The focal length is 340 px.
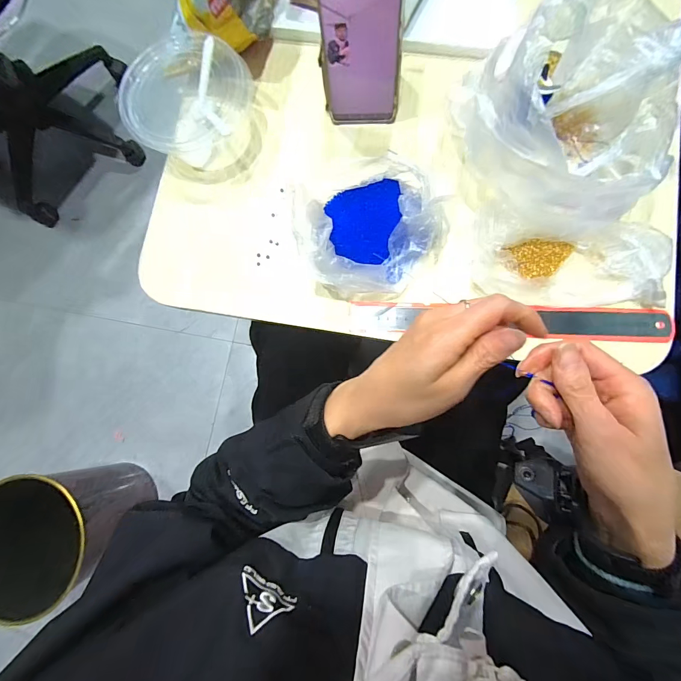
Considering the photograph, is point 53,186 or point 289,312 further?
point 53,186

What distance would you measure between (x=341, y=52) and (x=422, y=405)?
352 millimetres

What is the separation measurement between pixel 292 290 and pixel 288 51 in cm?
31.6

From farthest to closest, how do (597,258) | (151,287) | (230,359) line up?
(230,359) → (151,287) → (597,258)

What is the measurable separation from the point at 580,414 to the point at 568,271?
8.70 inches

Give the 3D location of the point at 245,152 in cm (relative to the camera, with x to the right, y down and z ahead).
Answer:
(-11.8, -23.3, 42.7)

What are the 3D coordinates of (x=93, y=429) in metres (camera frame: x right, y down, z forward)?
(-0.652, 0.234, 0.909)

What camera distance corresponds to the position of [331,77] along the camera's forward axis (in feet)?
1.20

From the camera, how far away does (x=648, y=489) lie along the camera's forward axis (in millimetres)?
194

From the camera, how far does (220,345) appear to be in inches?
35.41

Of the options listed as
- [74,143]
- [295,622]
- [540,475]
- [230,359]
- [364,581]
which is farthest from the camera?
[74,143]

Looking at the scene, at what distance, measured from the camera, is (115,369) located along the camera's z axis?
937 millimetres

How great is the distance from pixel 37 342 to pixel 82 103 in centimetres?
70.9

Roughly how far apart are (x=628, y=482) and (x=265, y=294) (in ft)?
1.15

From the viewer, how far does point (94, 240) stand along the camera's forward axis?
1023mm

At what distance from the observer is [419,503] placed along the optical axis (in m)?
0.39

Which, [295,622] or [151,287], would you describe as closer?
[295,622]

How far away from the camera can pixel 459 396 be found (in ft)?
0.69

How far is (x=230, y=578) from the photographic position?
0.21 metres

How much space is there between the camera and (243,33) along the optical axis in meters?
0.40

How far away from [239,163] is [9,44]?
1.34 meters

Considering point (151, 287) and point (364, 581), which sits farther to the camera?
point (151, 287)

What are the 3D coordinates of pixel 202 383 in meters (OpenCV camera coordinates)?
(-0.360, 0.112, 0.898)
